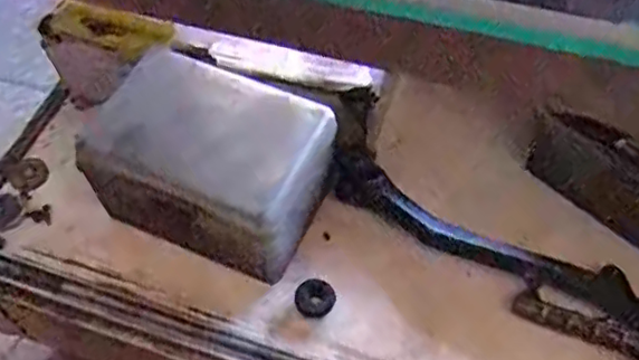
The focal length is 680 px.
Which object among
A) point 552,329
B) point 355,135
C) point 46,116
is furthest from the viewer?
point 46,116

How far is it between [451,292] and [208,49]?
190 millimetres

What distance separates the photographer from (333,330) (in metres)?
0.353

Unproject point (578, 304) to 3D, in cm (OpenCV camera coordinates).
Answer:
(13.1, 6.3, 34.6)

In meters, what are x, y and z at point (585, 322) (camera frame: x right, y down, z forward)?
(0.133, 0.071, 0.341)

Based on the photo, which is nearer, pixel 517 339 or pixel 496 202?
pixel 517 339

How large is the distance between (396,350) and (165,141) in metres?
0.159

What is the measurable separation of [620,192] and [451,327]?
0.386ft

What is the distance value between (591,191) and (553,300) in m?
0.067

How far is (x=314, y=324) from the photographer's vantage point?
1.165 ft

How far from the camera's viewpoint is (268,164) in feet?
1.103

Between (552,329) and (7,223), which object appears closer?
(552,329)

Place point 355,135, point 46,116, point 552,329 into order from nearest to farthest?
point 552,329 → point 355,135 → point 46,116

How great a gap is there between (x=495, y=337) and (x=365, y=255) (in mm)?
80

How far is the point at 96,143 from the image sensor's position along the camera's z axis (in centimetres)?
34.7

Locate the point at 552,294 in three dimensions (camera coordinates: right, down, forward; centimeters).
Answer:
(12.0, 5.9, 35.1)

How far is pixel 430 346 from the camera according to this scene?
1.154 feet

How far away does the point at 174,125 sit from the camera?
349mm

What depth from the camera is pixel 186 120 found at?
35.0 centimetres

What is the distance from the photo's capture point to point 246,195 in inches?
13.08

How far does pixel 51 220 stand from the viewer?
401mm

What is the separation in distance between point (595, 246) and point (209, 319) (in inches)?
8.42
